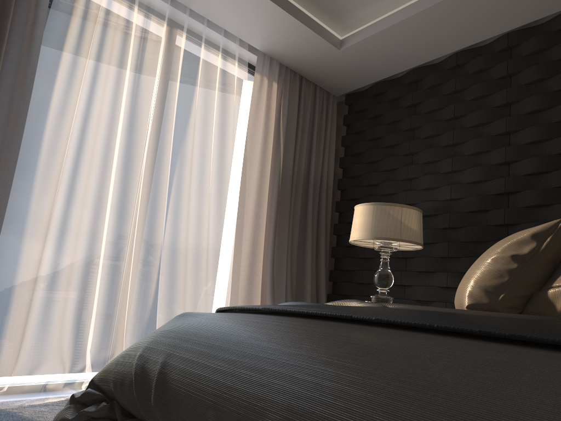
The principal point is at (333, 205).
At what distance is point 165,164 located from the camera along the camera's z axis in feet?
10.1

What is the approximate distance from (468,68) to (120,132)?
236 cm

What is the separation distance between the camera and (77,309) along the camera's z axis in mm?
2655

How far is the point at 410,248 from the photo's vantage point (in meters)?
3.16

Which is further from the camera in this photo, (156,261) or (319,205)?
(319,205)

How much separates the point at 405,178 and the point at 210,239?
1502 millimetres

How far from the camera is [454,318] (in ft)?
3.35

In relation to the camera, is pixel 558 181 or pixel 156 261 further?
pixel 156 261

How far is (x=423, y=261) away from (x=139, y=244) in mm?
1874

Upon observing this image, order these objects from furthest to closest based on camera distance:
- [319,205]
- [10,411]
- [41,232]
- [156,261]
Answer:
[319,205], [156,261], [41,232], [10,411]

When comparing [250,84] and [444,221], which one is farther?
[250,84]

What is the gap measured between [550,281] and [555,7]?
2.01m

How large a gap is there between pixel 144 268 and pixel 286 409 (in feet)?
8.03

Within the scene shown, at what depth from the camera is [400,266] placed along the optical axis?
3.56 meters

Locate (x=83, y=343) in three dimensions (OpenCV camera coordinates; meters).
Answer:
(-1.36, 0.75, 2.63)

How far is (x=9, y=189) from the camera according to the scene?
237cm

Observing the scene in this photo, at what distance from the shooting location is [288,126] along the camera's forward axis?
13.0 feet

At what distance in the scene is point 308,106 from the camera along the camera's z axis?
4.18m

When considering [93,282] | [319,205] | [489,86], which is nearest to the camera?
[93,282]

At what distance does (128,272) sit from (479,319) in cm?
236

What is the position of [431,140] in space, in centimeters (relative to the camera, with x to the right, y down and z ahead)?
(73, -48, 357)

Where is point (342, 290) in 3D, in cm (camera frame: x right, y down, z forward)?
(7, 69, 391)

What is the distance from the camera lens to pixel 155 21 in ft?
10.2
